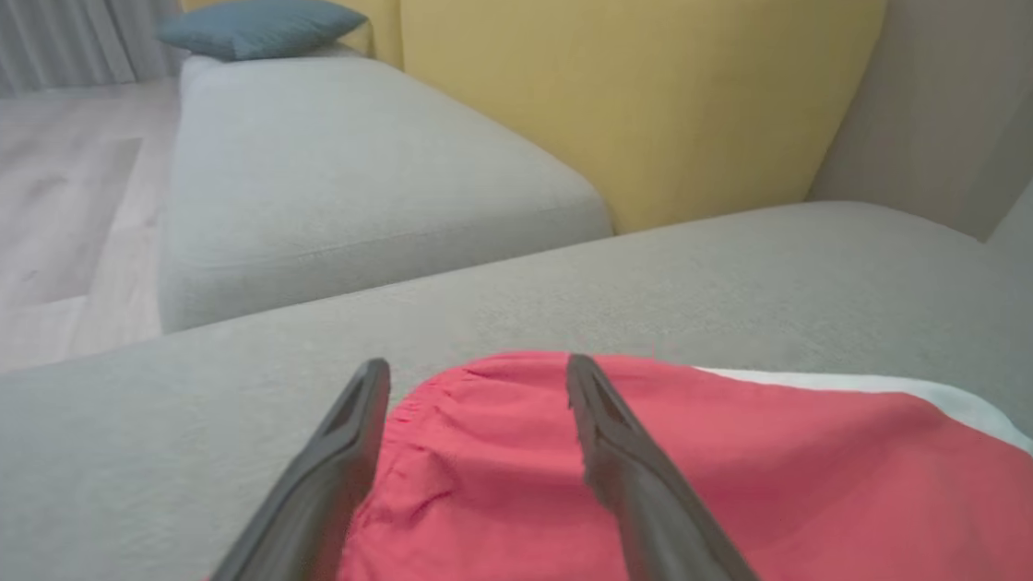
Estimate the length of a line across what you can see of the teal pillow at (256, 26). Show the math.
Physical size ~ 62.9 cm
Opposite edges: (157, 33), (366, 20)
Size in pixels = sqrt((366 - 157)**2 + (33 - 20)**2) = 209 px
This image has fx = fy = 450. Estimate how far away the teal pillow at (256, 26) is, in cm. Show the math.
Distance = focal length * physical size / size in pixels = 450 * 62.9 / 209 = 135.4 cm
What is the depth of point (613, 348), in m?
0.276
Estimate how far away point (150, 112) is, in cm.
213.7
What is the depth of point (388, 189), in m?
0.527
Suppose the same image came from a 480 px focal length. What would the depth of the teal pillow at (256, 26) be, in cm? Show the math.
Distance = focal length * physical size / size in pixels = 480 * 62.9 / 209 = 144.5 cm
